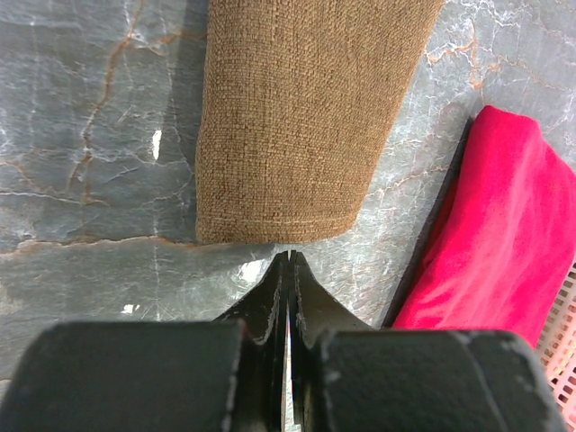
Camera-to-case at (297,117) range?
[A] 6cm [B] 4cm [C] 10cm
[C] 10cm
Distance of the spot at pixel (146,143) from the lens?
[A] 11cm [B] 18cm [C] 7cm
[A] 11cm
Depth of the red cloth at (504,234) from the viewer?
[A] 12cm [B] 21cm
[B] 21cm
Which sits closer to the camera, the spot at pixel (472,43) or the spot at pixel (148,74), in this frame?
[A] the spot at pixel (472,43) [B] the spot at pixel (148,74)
[B] the spot at pixel (148,74)
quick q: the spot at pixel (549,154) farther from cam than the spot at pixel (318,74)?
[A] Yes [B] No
[A] Yes
